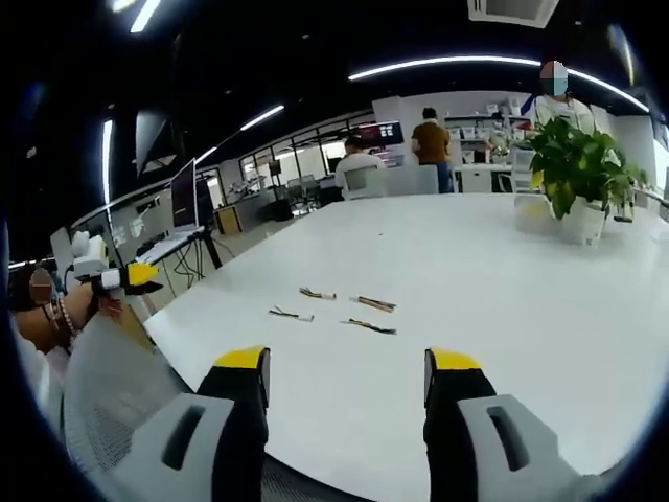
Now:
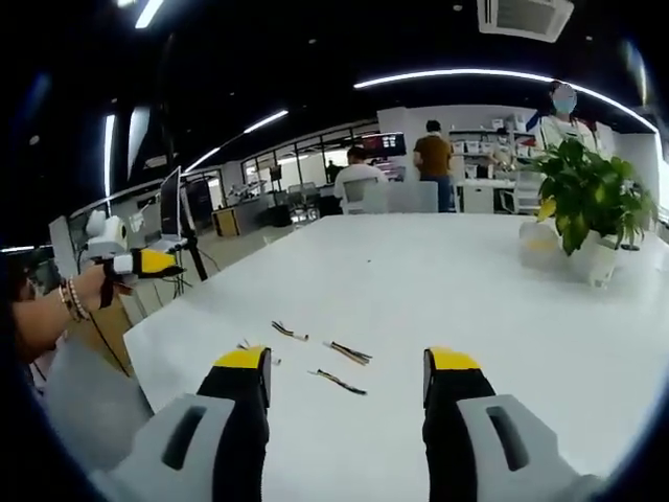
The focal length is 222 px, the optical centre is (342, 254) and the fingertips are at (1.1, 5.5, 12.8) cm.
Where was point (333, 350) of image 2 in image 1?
[360, 303]
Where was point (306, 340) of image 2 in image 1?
[334, 298]
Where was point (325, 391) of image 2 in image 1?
[358, 335]
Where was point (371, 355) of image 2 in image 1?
[395, 304]
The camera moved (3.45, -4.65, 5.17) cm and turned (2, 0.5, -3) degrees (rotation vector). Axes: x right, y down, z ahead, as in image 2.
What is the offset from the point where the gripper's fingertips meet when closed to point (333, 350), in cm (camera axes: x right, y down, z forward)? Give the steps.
Match in image 1: (360, 303)
Lens distortion: too large to triangulate
Depth by eye ≈ 31.0 cm
Right of the camera ≈ -1.3 cm
Down from the camera ≈ 14.3 cm
Offset = (right, down, depth) − fingertips = (-1.3, 14.3, 31.0) − (1.1, 5.5, 12.8) = (-2.4, 8.8, 18.2) cm
Between the fingers? no
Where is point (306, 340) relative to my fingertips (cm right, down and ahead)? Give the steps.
Match in image 1: (334, 298)
Lens distortion: too large to triangulate
Depth by eye ≈ 33.7 cm
Right of the camera ≈ -5.7 cm
Down from the camera ≈ 13.9 cm
Offset = (right, down, depth) − fingertips = (-5.7, 13.9, 33.7) − (1.1, 5.5, 12.8) = (-6.8, 8.4, 20.9) cm
Between the fingers? no
